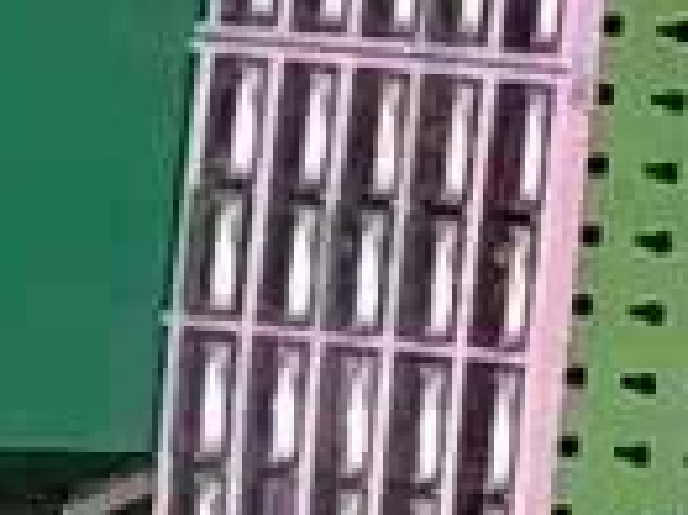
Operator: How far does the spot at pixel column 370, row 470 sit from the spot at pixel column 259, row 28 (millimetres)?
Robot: 263 mm
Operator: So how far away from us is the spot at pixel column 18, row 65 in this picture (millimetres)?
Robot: 546 mm
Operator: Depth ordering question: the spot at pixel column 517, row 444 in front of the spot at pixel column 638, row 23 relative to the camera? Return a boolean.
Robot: True
